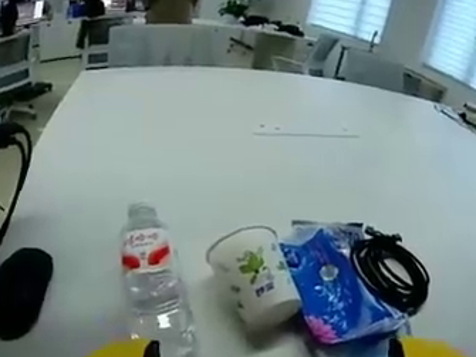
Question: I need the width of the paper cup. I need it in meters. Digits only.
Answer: 0.057

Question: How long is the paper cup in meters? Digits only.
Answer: 0.092

